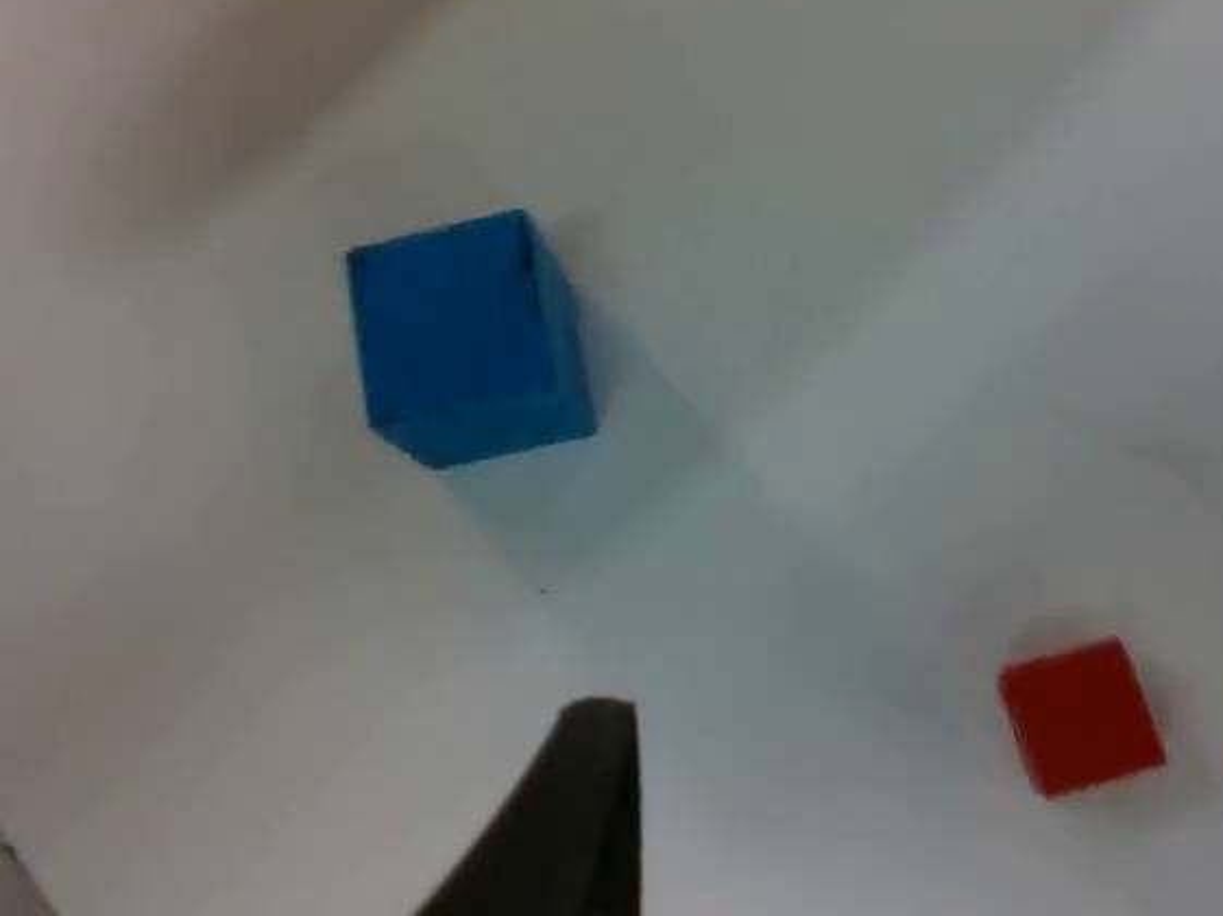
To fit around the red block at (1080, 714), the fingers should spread 3.2 centimetres.
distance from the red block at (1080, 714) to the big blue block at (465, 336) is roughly 17.0 centimetres
